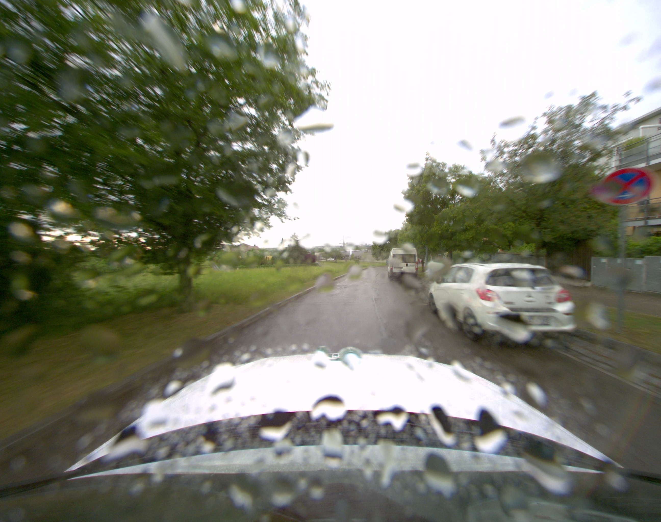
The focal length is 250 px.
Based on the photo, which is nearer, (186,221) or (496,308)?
(496,308)

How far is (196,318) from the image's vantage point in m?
6.03

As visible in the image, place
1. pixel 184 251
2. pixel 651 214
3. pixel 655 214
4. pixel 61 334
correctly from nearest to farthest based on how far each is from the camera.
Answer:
pixel 61 334 < pixel 184 251 < pixel 651 214 < pixel 655 214

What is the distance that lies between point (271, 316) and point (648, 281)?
1288 centimetres

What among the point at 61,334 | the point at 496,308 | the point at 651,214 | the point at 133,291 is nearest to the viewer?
the point at 496,308

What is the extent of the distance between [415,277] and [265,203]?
13.2 m

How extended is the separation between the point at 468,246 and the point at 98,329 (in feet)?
44.8

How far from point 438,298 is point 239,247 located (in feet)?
18.5

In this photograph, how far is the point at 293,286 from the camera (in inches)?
524

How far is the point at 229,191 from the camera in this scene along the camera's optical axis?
6.10 m

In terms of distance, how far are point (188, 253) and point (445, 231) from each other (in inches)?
441

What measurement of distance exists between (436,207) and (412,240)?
9320 millimetres

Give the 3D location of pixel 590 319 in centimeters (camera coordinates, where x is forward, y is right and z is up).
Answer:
(487, 503, -117)

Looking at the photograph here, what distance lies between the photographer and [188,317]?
6131 millimetres

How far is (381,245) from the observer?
209ft

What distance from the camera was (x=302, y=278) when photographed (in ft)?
52.0

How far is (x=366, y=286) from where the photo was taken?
48.8 ft

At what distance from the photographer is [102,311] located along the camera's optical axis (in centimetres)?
627

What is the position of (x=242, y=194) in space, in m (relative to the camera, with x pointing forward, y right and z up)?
(6.67, -2.50, 1.74)

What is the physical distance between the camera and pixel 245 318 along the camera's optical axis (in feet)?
20.6

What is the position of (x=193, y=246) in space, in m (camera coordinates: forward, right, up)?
(7.07, -4.05, 0.36)

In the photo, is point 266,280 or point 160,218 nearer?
point 160,218
